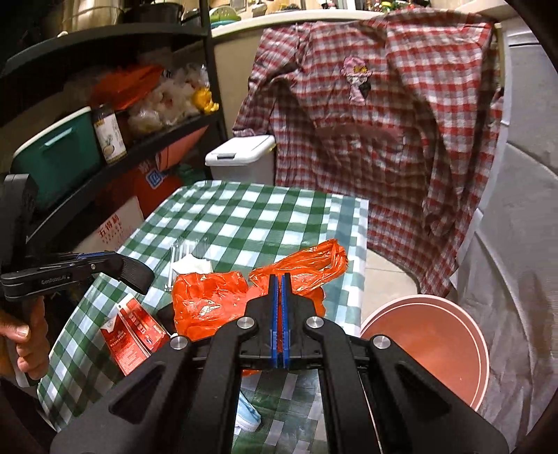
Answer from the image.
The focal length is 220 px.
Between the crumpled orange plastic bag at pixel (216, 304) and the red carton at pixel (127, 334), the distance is 16.5 centimetres.
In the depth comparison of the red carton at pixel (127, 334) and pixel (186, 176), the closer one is the red carton at pixel (127, 334).
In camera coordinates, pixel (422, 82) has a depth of 29.5 centimetres.
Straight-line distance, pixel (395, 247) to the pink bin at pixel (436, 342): 40.0 centimetres.
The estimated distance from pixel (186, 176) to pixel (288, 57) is 58.8 centimetres.
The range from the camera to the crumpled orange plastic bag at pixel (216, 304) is 13.3 centimetres.
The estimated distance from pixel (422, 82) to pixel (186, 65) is 85.0 centimetres.
